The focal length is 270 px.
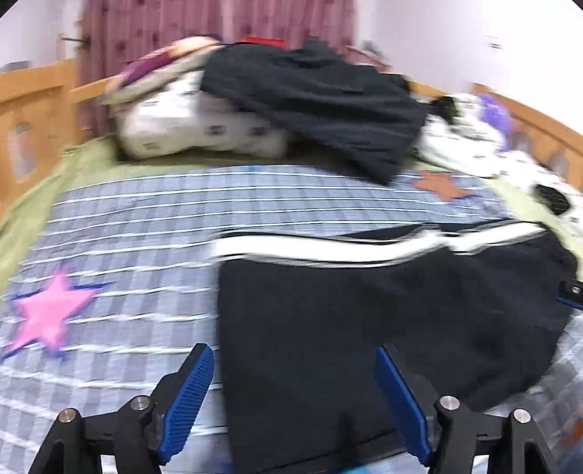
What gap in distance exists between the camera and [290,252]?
29.3 centimetres

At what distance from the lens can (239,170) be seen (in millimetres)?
505

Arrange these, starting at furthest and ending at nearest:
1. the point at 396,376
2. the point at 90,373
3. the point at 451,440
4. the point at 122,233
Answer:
the point at 122,233 > the point at 90,373 > the point at 396,376 > the point at 451,440

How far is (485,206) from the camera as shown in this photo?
524 mm

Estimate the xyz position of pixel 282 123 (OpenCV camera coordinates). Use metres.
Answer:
(-0.018, -0.222, 0.502)

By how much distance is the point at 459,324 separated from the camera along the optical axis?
237 mm

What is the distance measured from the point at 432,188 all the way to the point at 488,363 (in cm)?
45.8

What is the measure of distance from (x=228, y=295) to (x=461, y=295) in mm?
256

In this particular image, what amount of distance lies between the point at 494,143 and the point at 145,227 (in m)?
1.271

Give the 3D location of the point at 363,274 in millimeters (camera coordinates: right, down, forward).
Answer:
(77, 39, 282)

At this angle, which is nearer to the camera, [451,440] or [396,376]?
[451,440]

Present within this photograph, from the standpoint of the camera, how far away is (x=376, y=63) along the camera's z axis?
6.166 feet

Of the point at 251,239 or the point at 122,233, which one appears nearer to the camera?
the point at 251,239

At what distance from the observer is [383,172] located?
521 millimetres

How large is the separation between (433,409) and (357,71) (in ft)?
2.153

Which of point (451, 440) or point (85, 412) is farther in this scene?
point (85, 412)

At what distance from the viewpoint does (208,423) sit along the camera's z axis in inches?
6.50

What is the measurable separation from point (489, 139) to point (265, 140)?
3.191 feet

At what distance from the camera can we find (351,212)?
44.0 cm

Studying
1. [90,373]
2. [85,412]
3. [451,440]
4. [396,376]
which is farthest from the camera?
[90,373]

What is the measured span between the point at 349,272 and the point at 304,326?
0.274ft

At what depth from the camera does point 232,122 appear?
55.6 cm

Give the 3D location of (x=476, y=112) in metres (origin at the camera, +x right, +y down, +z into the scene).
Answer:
(0.894, -0.657, 1.026)
